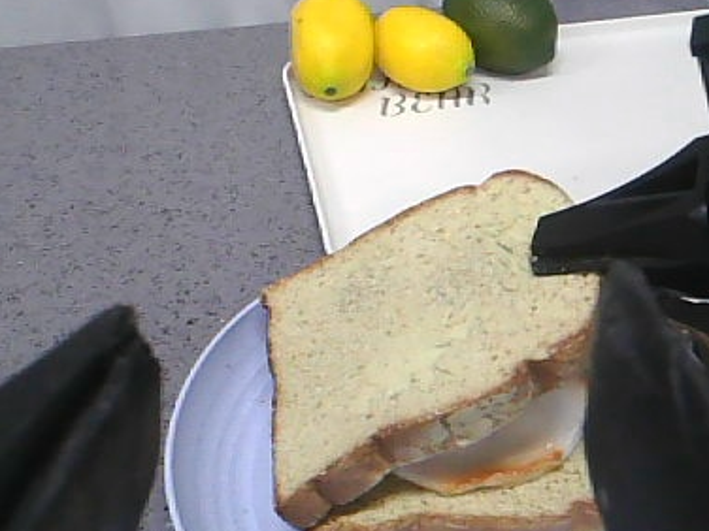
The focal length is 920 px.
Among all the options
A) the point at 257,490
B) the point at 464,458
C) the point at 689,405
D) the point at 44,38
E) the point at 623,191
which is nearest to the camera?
the point at 689,405

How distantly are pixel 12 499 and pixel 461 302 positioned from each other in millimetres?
282

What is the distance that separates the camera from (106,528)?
0.101 m

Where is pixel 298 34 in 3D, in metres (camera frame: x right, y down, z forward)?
(-0.038, -0.156, 0.614)

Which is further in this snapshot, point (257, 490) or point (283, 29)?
point (283, 29)

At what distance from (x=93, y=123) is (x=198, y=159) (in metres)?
0.092

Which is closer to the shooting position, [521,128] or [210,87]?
[521,128]

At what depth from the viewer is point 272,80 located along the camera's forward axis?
0.668m

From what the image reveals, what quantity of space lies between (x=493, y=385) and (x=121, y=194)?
0.314m

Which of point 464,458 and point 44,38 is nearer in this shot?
point 464,458

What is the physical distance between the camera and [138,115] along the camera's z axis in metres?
0.633

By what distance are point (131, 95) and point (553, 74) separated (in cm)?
30.4

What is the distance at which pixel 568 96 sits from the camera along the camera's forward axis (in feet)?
2.070

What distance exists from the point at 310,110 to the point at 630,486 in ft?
1.794

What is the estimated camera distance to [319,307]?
38.6 centimetres

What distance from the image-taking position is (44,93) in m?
0.663

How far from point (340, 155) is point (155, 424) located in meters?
0.479

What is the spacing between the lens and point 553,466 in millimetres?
361

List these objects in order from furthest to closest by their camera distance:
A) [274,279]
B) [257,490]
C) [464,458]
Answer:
[274,279], [257,490], [464,458]

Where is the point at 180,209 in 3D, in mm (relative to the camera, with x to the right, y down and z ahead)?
(-102, -33, 546)

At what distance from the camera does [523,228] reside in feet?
1.202

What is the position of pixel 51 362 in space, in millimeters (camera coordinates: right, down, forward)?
(-30, 10, 96)

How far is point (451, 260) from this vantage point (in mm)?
371
